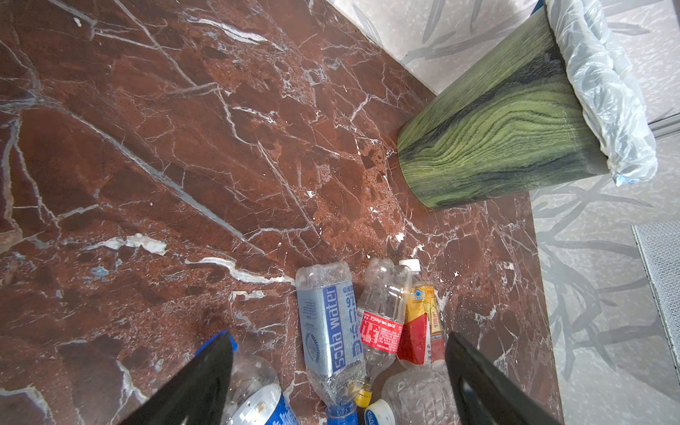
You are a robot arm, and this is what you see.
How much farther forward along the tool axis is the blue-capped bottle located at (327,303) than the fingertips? 118 millimetres
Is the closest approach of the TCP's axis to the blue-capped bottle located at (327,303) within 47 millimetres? no
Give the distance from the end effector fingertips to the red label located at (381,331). 204 millimetres
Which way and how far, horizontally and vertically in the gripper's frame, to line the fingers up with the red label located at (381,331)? right by 52 millimetres; down by 152 millimetres
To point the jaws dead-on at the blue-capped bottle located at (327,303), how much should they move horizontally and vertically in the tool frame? left by 9 millimetres; down by 101 millimetres
